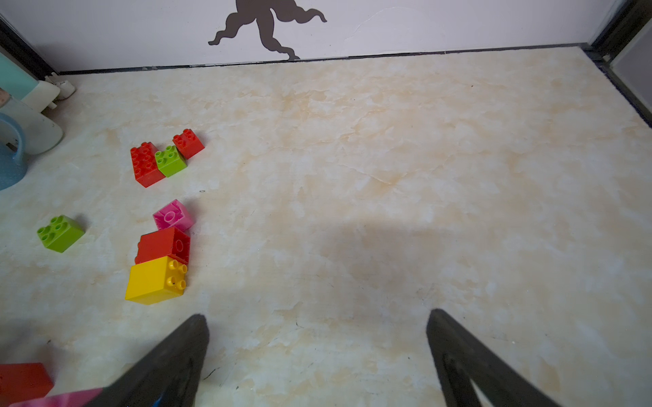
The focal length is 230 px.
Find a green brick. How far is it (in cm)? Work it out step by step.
Position in the image: (57, 236)
Endpoints: (50, 222), (70, 245)
Apparent span = √((70 − 50)² + (245 − 222)²) = 30 px
Physical span ≈ 3.7 cm
Depth = focal length × physical span ÷ apparent span = 230 × 3.7 ÷ 30 = 28.4 cm
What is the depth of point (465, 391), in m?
0.078
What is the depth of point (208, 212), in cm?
30.0
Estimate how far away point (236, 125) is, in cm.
38.2
